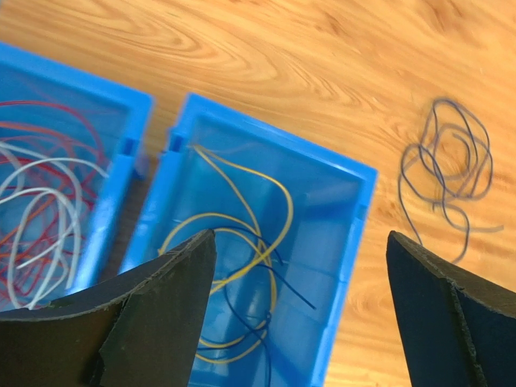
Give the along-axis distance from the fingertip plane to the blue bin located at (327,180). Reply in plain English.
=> The forward distance from the fingertips along the tool axis to the blue bin located at (327,180) is 122 millimeters.
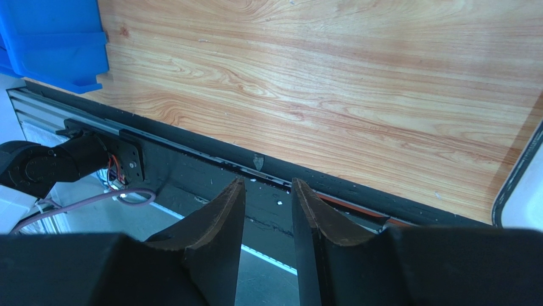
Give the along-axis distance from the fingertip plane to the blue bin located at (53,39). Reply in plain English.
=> The forward distance from the fingertips along the tool axis to the blue bin located at (53,39) is 222 millimeters.
